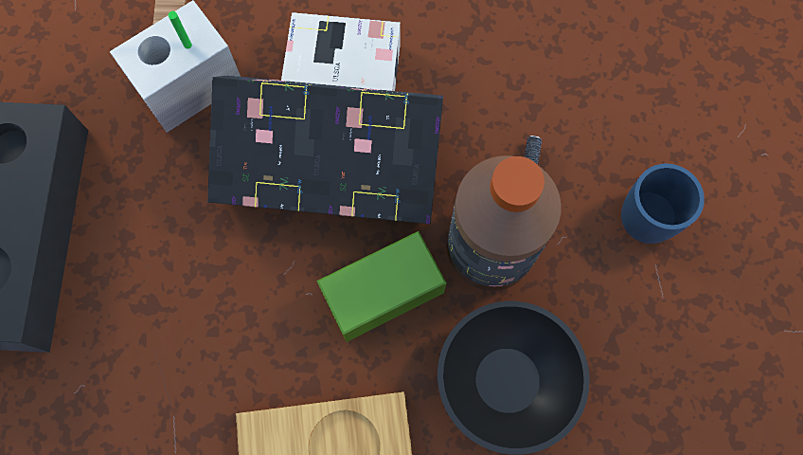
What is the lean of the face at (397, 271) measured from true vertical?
About 90°.
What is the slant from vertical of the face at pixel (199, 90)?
About 0°.
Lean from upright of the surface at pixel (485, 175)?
About 34°.
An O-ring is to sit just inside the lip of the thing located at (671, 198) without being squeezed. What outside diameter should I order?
About 4.2 cm.
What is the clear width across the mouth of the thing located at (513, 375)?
About 9.5 cm.
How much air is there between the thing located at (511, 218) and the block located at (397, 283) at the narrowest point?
About 1.5 cm.
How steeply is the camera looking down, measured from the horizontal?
About 73°.
